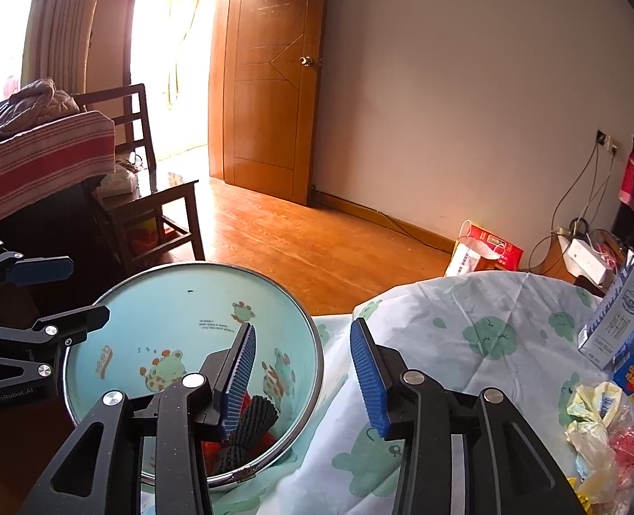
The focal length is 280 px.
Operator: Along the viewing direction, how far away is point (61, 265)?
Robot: 140 mm
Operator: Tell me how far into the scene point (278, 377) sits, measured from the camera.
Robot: 302 mm
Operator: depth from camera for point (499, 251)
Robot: 1174 mm
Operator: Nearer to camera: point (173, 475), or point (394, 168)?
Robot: point (173, 475)
